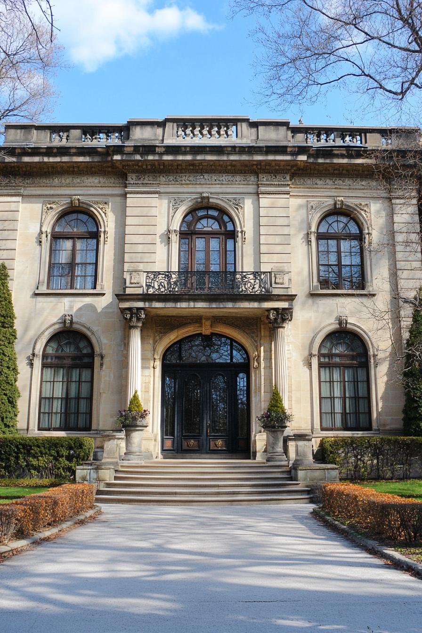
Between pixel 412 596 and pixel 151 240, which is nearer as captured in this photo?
pixel 412 596

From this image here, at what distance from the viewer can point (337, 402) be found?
18.9 meters

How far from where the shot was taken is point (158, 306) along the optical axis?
17.7 metres

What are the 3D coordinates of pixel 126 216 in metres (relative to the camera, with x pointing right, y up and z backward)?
(-2.88, 3.42, -19.64)

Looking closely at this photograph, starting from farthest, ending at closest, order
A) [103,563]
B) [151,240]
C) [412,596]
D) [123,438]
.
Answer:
1. [151,240]
2. [123,438]
3. [103,563]
4. [412,596]

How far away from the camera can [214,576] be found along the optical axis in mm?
6703

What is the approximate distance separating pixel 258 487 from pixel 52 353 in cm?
854

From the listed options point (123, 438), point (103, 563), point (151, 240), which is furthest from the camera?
point (151, 240)

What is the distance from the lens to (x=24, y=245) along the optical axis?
19828 mm

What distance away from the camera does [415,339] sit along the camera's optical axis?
1778 centimetres

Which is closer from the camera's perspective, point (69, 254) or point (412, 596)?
point (412, 596)

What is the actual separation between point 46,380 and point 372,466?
35.0 ft

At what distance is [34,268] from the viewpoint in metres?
19.7

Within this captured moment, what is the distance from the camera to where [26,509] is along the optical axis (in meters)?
8.66

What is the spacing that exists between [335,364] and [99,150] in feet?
35.7

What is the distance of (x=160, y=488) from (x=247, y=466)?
2.87 meters

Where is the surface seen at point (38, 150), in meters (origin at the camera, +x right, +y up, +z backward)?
(-5.95, 5.73, -19.78)

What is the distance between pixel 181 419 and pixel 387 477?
6.72 metres

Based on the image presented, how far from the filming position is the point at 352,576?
21.9 ft

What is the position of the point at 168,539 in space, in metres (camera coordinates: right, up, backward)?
(-0.69, -3.58, -9.21)

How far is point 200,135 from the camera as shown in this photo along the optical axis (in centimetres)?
2041

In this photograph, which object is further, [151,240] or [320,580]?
[151,240]

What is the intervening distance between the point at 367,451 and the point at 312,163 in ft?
32.3
